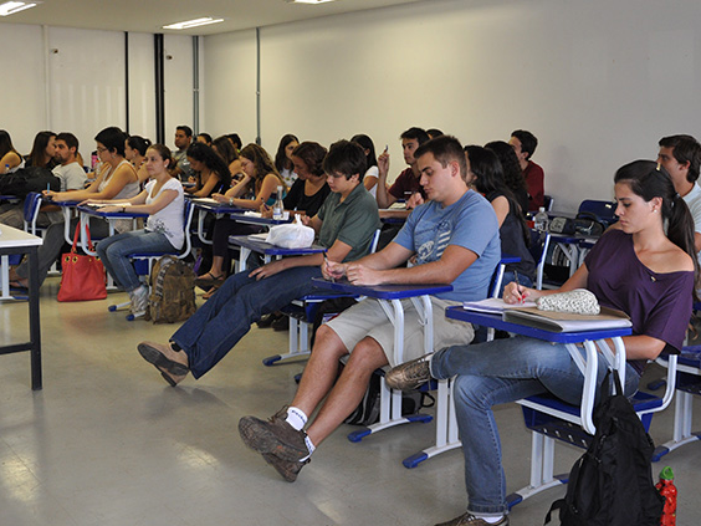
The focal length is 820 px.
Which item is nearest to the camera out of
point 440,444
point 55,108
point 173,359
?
point 440,444

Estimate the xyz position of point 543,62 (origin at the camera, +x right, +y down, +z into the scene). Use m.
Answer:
(1.76, -1.82, 7.42)

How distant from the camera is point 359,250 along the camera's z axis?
4.05 m

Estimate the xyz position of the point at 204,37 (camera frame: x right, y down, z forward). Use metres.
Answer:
(-2.27, -3.49, 12.78)

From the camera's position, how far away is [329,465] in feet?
10.5

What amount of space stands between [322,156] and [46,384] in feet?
6.81

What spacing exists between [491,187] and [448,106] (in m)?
4.46

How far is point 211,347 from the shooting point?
393cm

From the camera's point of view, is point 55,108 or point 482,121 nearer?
point 482,121

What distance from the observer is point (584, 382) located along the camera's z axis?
7.71ft

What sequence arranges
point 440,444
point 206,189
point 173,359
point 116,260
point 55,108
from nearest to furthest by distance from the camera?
point 440,444 < point 173,359 < point 116,260 < point 206,189 < point 55,108

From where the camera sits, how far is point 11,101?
11.6 metres

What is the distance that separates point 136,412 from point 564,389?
7.07 feet

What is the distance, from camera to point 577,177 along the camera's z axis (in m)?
7.23

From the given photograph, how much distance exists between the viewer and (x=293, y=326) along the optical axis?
468 cm

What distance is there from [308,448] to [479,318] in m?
0.86

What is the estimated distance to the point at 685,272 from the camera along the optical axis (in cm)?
254

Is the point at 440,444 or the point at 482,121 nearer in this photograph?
the point at 440,444

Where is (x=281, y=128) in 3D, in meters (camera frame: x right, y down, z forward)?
(-0.94, -1.82, 11.15)

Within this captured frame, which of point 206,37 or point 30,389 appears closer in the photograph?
point 30,389

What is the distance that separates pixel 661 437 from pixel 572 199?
4.04m

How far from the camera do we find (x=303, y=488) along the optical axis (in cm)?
300

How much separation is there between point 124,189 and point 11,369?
8.33 ft
